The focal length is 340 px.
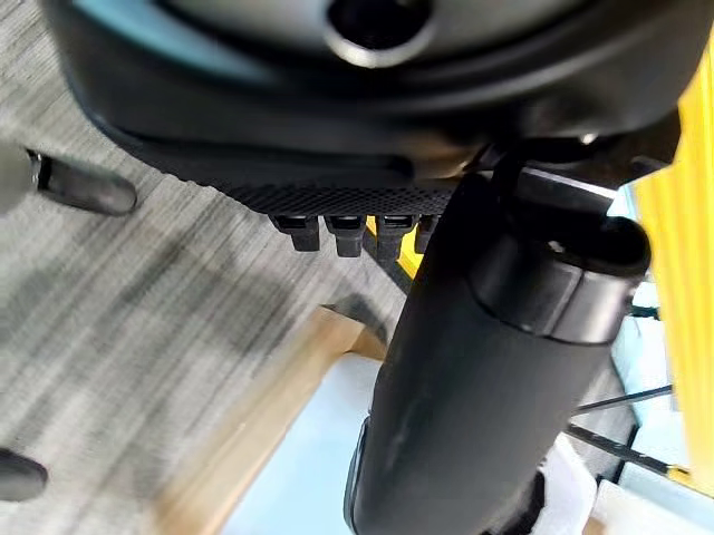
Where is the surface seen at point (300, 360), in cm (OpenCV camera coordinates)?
(-13.5, 15.1, 63.1)

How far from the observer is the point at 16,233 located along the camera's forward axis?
46.0 centimetres

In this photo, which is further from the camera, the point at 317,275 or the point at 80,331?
the point at 317,275

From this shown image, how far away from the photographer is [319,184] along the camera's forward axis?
72 mm

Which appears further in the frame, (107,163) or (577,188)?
(107,163)

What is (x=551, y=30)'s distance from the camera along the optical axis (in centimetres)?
4.0

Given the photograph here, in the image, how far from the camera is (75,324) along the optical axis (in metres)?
0.51

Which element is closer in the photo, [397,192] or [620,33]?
[620,33]

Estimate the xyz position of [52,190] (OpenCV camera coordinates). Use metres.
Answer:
(-0.442, -0.123, 0.468)

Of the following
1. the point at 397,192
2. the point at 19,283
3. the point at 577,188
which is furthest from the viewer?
the point at 19,283

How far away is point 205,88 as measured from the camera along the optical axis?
0.05 m

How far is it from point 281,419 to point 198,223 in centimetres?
35.8

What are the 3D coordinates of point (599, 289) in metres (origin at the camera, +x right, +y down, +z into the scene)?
(0.040, 0.002, 0.060)

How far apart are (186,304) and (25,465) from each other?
309 mm

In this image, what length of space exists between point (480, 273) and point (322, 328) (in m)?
0.61

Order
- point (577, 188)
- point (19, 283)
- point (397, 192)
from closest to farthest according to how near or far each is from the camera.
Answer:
point (577, 188), point (397, 192), point (19, 283)

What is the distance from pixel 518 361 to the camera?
69 millimetres

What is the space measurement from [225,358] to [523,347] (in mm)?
653

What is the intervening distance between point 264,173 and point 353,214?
0.04m

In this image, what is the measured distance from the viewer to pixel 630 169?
0.06 m

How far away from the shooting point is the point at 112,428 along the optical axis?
0.55 meters

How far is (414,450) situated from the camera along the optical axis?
90 mm

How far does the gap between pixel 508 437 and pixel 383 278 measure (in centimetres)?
74.5
